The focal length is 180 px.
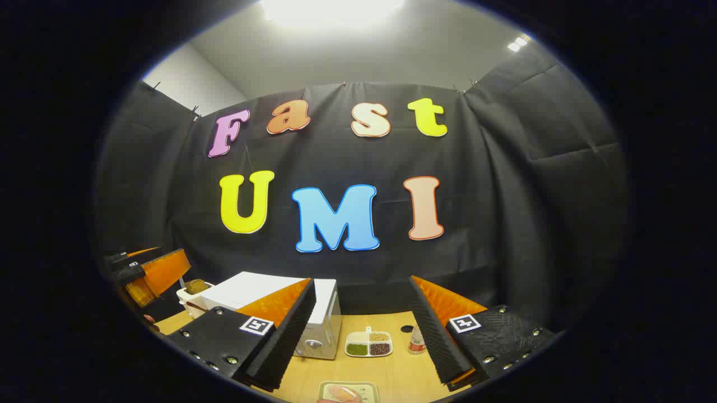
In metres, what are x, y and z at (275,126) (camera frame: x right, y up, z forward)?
(-0.404, 0.431, 0.719)

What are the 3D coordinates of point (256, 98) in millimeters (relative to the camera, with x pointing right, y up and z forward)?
(-600, 711, 733)

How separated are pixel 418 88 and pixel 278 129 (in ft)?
2.651

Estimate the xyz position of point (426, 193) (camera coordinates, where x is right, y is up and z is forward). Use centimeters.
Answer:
(27.6, 5.6, 70.1)

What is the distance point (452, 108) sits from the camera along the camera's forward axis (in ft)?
2.480

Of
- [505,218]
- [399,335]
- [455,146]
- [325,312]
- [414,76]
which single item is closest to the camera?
[325,312]

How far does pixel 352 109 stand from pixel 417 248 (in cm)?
77.0

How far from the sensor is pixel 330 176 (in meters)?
0.703

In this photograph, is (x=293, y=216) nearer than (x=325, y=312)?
No

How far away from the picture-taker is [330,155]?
2.339 ft

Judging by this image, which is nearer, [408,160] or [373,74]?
[408,160]

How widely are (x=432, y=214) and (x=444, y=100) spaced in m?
0.745

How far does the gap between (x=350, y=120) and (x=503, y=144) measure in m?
0.741

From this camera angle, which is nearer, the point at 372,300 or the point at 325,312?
the point at 325,312

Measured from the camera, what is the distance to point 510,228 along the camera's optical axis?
56.2 centimetres

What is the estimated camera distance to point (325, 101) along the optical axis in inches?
29.63

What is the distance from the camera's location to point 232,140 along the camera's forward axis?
0.688 m

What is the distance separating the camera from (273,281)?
523 millimetres

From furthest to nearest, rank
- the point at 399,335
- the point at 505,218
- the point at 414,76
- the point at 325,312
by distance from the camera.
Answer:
the point at 414,76
the point at 505,218
the point at 399,335
the point at 325,312

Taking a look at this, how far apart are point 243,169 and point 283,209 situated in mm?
305

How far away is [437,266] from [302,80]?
2.379 meters

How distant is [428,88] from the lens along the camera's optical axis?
2.567 feet

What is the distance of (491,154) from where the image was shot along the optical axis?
0.661 metres
